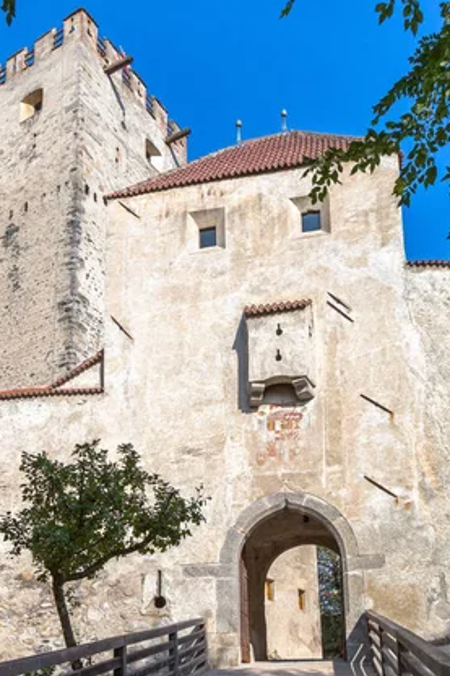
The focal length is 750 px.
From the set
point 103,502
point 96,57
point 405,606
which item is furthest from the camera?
point 96,57

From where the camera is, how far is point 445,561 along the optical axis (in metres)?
11.2

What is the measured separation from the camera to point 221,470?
12.5 meters

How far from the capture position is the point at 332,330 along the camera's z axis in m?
12.9

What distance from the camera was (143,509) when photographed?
31.8 ft

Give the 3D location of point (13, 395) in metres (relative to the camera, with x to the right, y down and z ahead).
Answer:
(-3.94, 1.08, 13.77)

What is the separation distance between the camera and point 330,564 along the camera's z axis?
31.7 m

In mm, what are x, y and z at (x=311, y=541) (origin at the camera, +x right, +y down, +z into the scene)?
(1897, 4491, 16261)

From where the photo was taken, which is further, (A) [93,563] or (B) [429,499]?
(B) [429,499]

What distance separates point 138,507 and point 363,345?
5.12m

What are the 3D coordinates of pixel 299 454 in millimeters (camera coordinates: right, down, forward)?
(1231, 1917, 12240)

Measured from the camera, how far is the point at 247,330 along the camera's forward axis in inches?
511

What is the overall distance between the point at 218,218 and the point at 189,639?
25.5ft

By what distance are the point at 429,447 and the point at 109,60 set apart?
1886 centimetres

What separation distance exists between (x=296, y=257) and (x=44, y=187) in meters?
11.5

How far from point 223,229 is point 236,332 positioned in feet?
7.08

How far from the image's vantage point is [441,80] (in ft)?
14.6

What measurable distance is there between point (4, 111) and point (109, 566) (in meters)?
18.0

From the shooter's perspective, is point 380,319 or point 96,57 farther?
point 96,57

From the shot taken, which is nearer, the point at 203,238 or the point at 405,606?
the point at 405,606

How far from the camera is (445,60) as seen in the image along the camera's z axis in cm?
446

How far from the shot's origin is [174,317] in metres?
13.8

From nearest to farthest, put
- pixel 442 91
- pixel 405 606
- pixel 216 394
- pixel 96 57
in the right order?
pixel 442 91 < pixel 405 606 < pixel 216 394 < pixel 96 57
